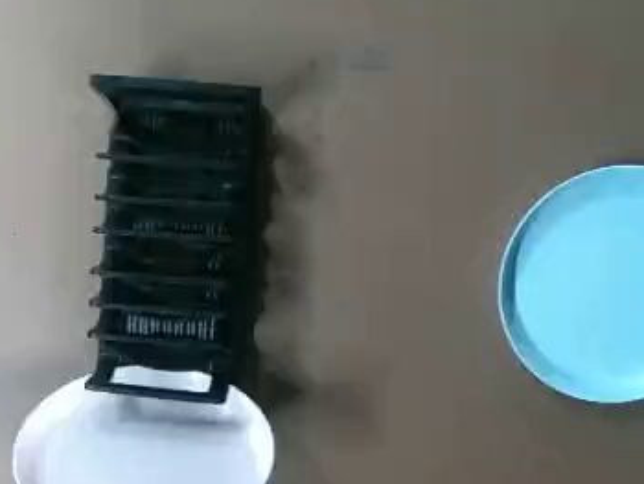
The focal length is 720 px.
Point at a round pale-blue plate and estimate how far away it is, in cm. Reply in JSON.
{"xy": [621, 267], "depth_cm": 56.4}
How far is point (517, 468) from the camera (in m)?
0.60
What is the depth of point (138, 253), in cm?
55.7
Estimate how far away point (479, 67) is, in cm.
55.1
